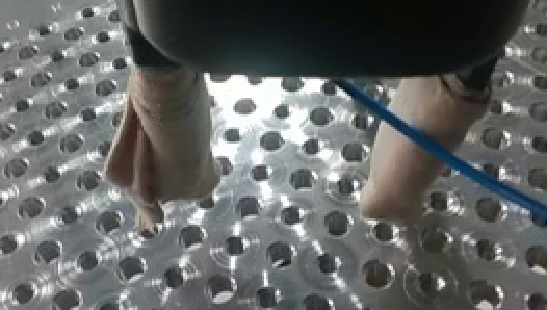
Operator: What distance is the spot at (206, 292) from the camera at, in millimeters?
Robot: Approx. 182 millimeters
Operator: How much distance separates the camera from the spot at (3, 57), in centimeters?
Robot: Approx. 26.0 centimeters
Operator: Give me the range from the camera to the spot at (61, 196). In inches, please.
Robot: Approx. 8.3 inches
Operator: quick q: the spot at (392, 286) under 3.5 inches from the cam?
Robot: No
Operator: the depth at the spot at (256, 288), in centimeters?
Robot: Approx. 18.0 centimeters
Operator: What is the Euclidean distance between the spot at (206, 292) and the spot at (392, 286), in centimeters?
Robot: Approx. 5.2 centimeters
